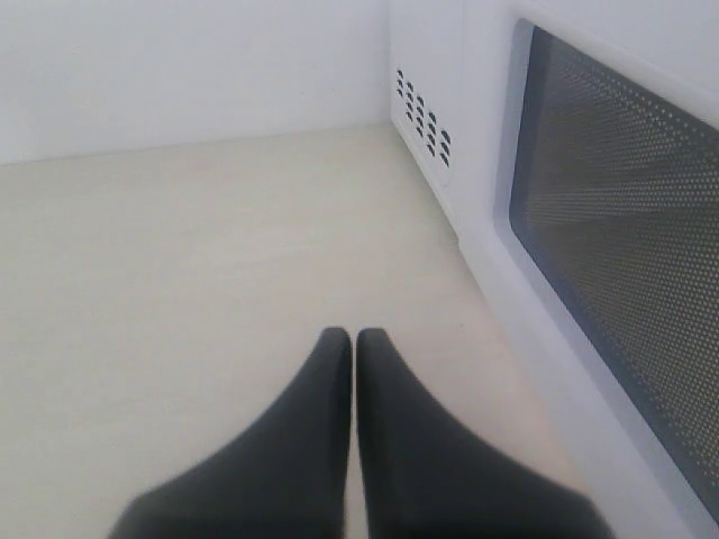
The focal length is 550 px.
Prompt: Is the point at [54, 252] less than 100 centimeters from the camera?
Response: Yes.

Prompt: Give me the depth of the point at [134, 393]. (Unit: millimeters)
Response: 348 millimeters, roughly.

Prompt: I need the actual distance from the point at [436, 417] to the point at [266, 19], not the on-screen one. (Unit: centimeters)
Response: Somewhere around 57 centimeters.

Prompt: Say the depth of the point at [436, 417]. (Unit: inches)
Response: Somewhere near 3 inches.

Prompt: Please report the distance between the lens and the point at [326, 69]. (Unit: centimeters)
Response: Looks like 62 centimeters.

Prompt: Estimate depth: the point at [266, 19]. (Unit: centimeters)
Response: 58 centimeters or so.

